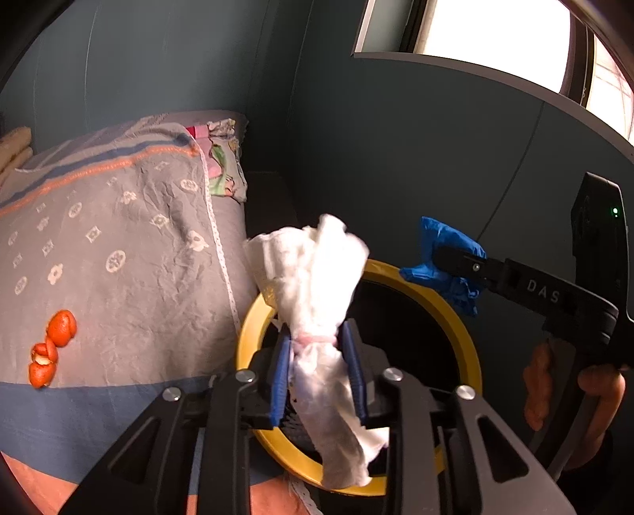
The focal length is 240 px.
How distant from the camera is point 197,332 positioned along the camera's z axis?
265 millimetres

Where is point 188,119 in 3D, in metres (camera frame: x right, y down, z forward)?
(-0.709, -0.822, 1.010)

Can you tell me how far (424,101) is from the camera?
0.388 metres

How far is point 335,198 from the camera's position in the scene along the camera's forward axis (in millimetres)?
860

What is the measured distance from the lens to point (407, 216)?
20.15 inches

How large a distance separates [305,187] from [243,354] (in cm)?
107.5

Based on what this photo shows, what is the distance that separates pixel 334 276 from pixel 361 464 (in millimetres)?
94

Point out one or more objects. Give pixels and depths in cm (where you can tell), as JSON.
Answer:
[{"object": "window", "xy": [495, 31]}, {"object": "glove", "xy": [443, 241], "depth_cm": 17.8}, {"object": "yellow-rimmed trash bin", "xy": [459, 332], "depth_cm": 27.0}, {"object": "dark blue wall", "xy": [396, 138], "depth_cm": 50.3}, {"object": "grey bedspread", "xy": [118, 237], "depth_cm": 34.5}]

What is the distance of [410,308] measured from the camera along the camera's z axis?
1.054ft

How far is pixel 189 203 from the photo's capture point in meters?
0.415

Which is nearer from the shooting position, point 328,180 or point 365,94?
point 365,94

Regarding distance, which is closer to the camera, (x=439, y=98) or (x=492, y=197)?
(x=492, y=197)

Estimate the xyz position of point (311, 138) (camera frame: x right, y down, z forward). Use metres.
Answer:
(-0.028, -0.617, 1.037)

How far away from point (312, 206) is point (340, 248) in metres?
0.987

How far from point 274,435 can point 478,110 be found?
0.517 metres

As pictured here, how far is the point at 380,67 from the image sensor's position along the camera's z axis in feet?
1.592

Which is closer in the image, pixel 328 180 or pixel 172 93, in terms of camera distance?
pixel 328 180

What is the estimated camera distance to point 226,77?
1083 millimetres
